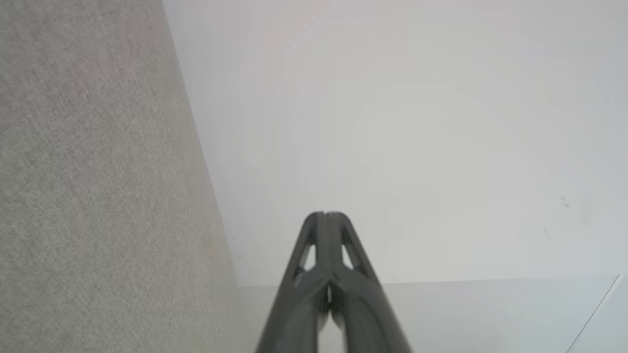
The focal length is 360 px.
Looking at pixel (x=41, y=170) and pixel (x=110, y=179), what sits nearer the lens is pixel (x=41, y=170).
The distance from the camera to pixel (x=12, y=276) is 0.157 meters.
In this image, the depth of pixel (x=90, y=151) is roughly 0.205 meters.
